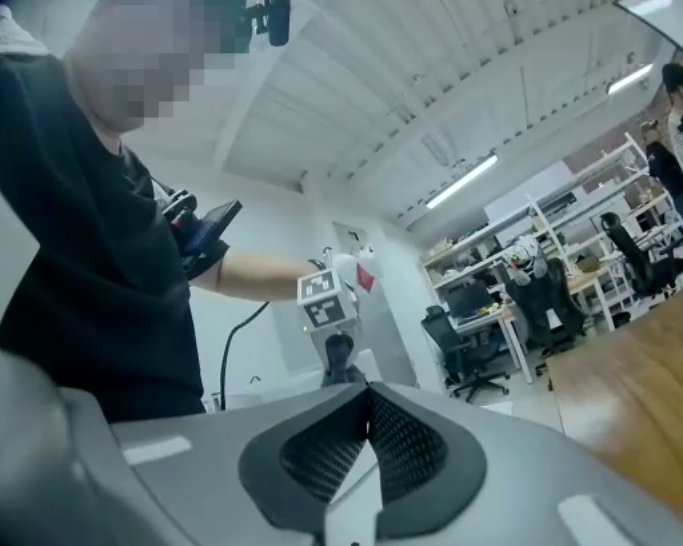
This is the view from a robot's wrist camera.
* **estimated depth of the surface at [244, 305]:** 4 feet
* **the surface at [272, 166] compared to the surface at [495, 401], nearer:** the surface at [495, 401]
* **measured distance the surface at [272, 166] to the surface at [495, 401]:** 10 feet
* **closer one (the surface at [343, 251], the surface at [338, 204]):** the surface at [343, 251]
